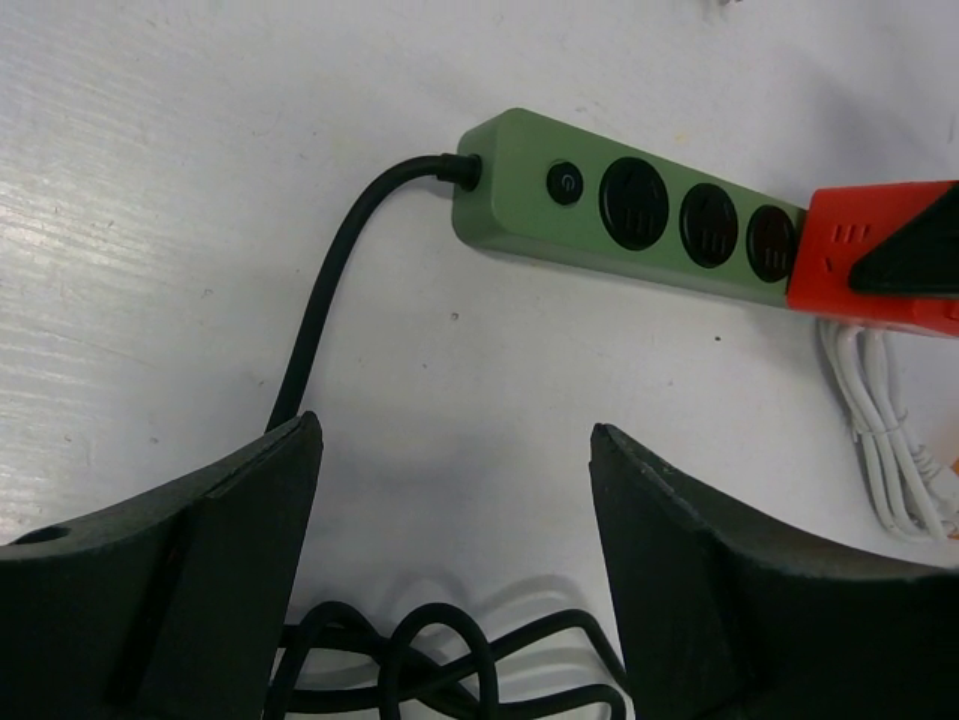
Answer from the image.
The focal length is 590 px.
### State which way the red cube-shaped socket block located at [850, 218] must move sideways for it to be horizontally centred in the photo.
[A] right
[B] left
[B] left

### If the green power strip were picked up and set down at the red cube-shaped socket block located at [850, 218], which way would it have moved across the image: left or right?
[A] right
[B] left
[A] right

